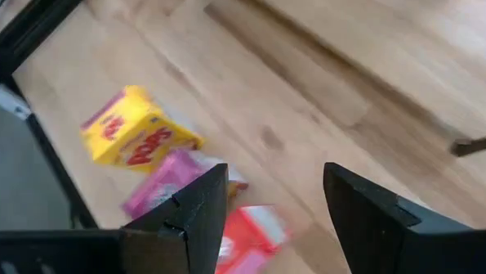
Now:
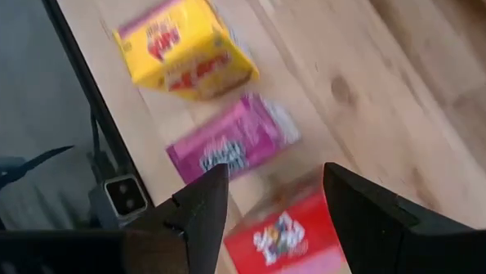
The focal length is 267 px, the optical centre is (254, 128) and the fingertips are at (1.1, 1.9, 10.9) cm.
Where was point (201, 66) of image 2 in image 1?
[147, 141]
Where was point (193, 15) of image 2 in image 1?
[132, 104]
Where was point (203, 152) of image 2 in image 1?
[147, 200]
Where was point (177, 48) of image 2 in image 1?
[123, 129]
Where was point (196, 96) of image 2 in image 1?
[152, 167]
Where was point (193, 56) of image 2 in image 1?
[136, 133]
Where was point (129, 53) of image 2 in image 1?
[89, 140]
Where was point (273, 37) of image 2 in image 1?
[209, 112]
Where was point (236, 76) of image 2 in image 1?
[182, 145]
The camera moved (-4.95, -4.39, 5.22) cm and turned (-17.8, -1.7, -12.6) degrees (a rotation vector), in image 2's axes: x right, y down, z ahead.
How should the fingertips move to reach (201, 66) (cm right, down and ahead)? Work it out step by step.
Match in image 1: (147, 141)
Lens distortion: small
Corrected for the turn = (147, 141) rotated by (17.8, 1.7, 12.6) degrees = (160, 33)
Disparity in x = 160 - 201 = -41 px
Pixels from centre = 160 - 254 = -94 px
Depth = (focal length * move right - pixels from centre * move ahead) / disparity = (267 * (-4.95) - (-94) * 5.22) / (-41) = (-1321.65 - (-490.68)) / (-41) = -830.97 / (-41) = 20.3 cm
Right of the camera = (x - centre x) * depth / focal length = (201 - 254) * 20.3 / 267 = -4.0 cm
Down from the camera = (y - centre y) * depth / focal length = (66 - 128) * 20.3 / 267 = -4.7 cm
From the fingertips = (right, down, depth) - fingertips = (-4.0, -4.7, 20.3) - (1.1, 1.9, 10.9) = (-5.1, -6.6, 9.4) cm
Is that point where the fingertips would close? no
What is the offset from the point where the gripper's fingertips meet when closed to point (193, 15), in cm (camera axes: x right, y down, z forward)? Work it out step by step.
Match in image 1: (132, 104)
Lens distortion: small
Corrected for the turn = (132, 104) rotated by (17.8, 1.7, 12.6) degrees = (149, -12)
Disparity in x = 149 - 193 = -44 px
Pixels from centre = 149 - 254 = -105 px
Depth = (focal length * move right - pixels from centre * move ahead) / disparity = (267 * (-4.95) - (-105) * 5.22) / (-44) = (-1321.65 - (-548.1)) / (-44) = -773.55 / (-44) = 17.6 cm
Right of the camera = (x - centre x) * depth / focal length = (193 - 254) * 17.6 / 267 = -4.0 cm
Down from the camera = (y - centre y) * depth / focal length = (15 - 128) * 17.6 / 267 = -7.4 cm
From the fingertips = (right, down, depth) - fingertips = (-4.0, -7.4, 17.6) - (1.1, 1.9, 10.9) = (-5.1, -9.3, 6.7) cm
Is that point where the fingertips would close? no
